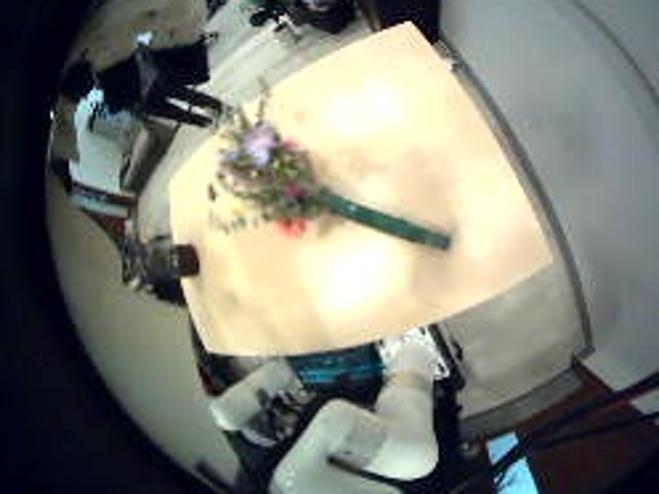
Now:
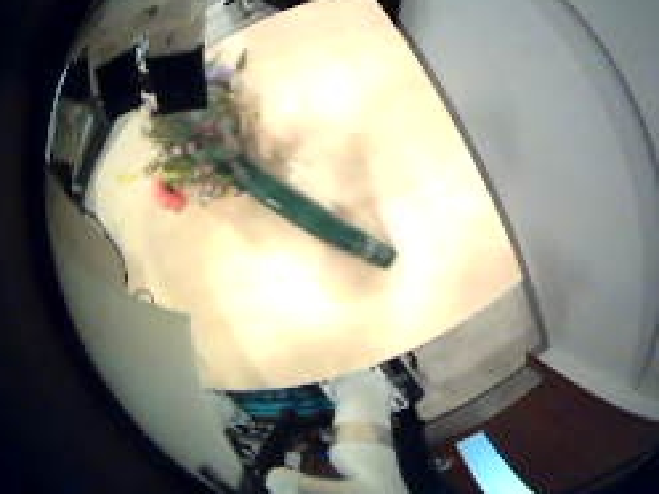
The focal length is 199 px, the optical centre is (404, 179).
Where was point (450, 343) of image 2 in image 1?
[495, 340]
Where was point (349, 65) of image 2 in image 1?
[406, 93]
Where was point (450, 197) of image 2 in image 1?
[489, 192]
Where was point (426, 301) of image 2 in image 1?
[470, 273]
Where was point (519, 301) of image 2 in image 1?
[567, 301]
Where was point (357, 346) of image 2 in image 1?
[419, 308]
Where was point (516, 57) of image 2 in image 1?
[549, 63]
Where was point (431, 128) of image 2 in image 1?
[473, 139]
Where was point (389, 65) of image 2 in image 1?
[437, 90]
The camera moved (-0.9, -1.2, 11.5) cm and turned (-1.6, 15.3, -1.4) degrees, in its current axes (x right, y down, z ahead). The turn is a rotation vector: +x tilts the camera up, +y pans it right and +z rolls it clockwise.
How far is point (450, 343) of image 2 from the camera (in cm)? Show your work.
In image 1: (495, 340)
Lens distortion: too large to triangulate
Depth by eye ≈ 93.3 cm
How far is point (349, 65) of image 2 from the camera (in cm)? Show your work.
In image 1: (406, 93)
Lens distortion: too large to triangulate
Depth by eye ≈ 34.4 cm
